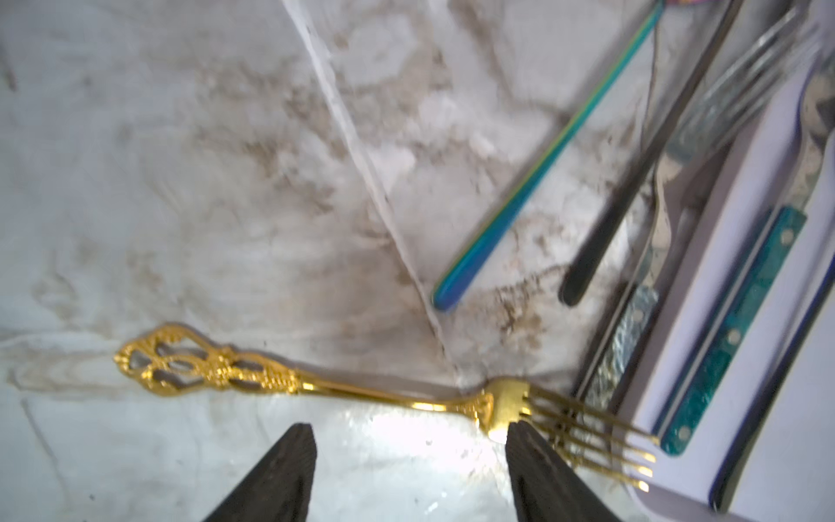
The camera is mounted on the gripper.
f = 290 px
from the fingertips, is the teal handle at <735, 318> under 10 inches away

yes

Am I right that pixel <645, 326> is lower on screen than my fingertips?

no

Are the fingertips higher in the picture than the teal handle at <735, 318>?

no

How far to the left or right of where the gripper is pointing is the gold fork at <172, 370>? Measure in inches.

3.5 to the left

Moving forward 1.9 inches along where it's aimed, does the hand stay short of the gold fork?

no

